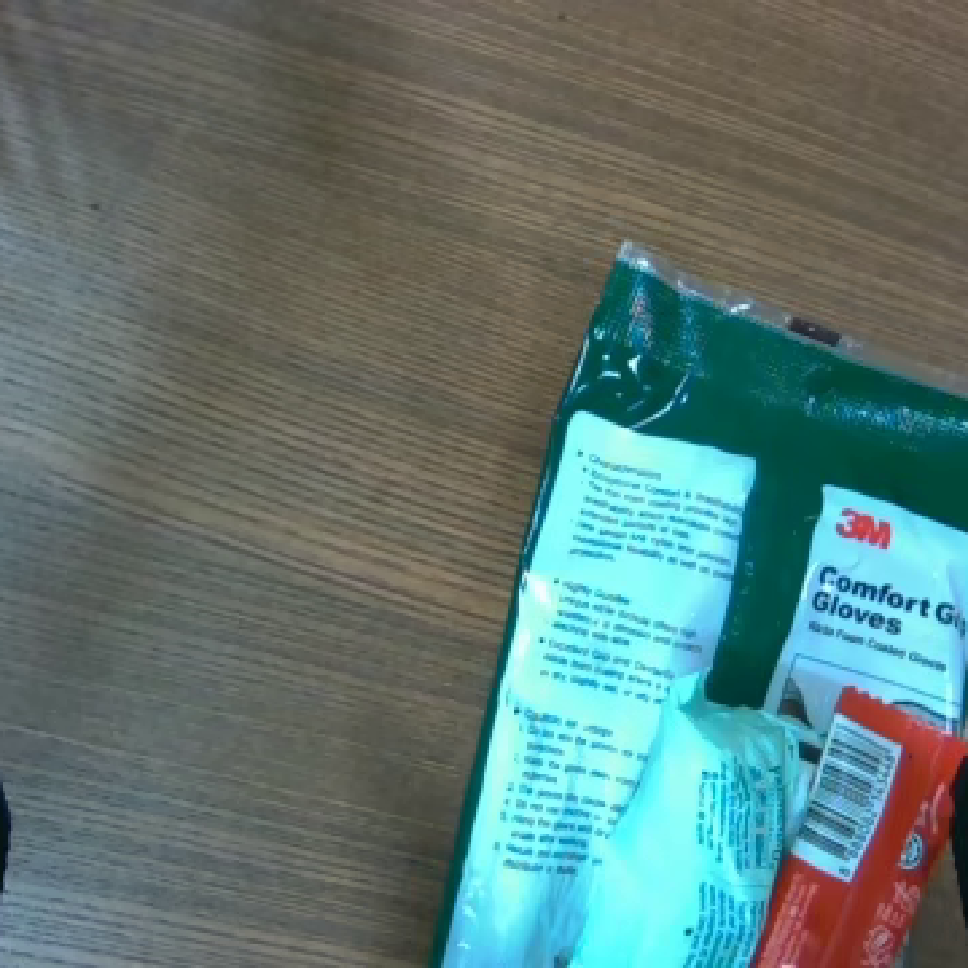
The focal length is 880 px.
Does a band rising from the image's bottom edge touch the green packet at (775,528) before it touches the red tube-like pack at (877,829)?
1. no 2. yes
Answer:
1.
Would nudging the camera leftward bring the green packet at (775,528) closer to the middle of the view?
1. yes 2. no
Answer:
2.
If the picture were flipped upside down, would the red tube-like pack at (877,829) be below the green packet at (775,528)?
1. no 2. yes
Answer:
1.
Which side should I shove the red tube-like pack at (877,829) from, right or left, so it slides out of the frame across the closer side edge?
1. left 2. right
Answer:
1.
